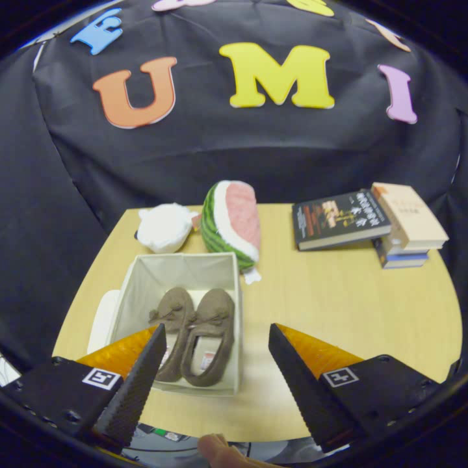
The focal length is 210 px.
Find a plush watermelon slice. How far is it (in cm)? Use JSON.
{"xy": [231, 224], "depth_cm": 46.7}
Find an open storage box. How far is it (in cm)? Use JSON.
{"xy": [182, 267], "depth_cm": 37.9}
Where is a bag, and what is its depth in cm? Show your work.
Location: (163, 228)
Endpoints: (138, 226), (191, 231)
Span in the image = √((191 - 138)² + (231 - 226)²) = 53 px
Physical span ≈ 14.7 cm
Depth = focal length × physical span / span in the image = 210 × 14.7 / 53 = 58.2 cm
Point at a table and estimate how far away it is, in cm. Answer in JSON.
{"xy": [353, 306], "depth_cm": 38.8}
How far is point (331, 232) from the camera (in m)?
0.49
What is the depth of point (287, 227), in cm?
62.7
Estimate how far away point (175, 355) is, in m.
0.31
